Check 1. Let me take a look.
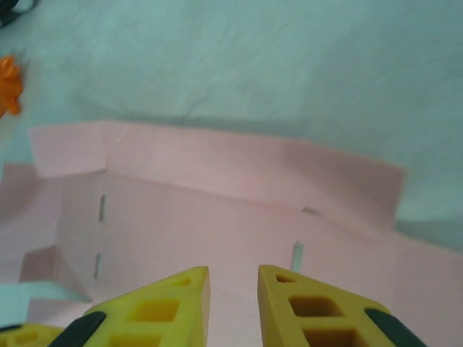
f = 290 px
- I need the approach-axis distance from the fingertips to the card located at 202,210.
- 8.4 centimeters.
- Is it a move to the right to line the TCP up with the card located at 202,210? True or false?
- False.
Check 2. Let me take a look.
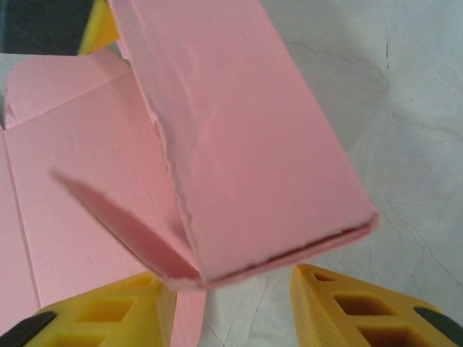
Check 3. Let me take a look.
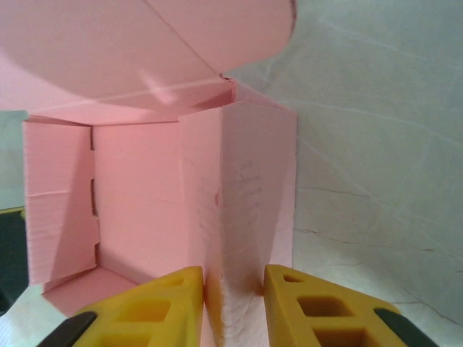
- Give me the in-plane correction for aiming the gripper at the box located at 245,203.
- 0.4 centimeters right, 2.7 centimeters up.
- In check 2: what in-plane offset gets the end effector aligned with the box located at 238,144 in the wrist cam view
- 0.1 centimeters right, 4.9 centimeters up.
